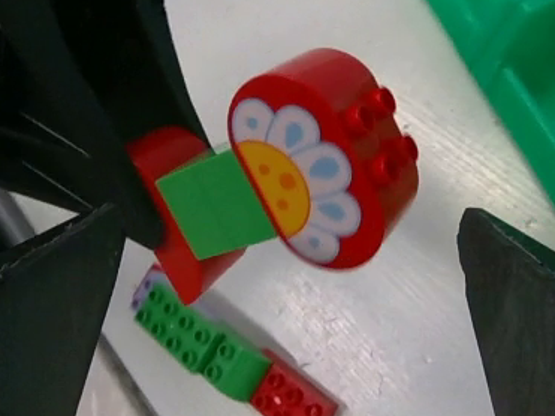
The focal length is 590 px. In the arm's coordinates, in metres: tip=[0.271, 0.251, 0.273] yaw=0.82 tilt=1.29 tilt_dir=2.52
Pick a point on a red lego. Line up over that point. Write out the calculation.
Red lego: pixel (292, 403)
Where the gripper would land: (319, 234)
Offset right in the picture ~ -0.111 m
Offset up in the picture ~ -0.052 m
Picture right, in the arm's axes = (cos(yaw), sin(yaw)) = (cos(0.82), sin(0.82)) = (0.682, 0.731)
Picture up, in the arm's axes = (-sin(yaw), cos(yaw)) = (-0.731, 0.682)
Move = offset right * picture right + offset up * picture up = -0.111 * (0.682, 0.731) + (-0.052) * (-0.731, 0.682) = (-0.038, -0.117) m
New position = tip + move = (0.271, 0.251) + (-0.038, -0.117) = (0.233, 0.134) m
Distance to move = sqrt((-0.038)**2 + (-0.117)**2) = 0.123 m
Lined up to begin with (within 0.02 m)? 0.123 >= 0.02, so no
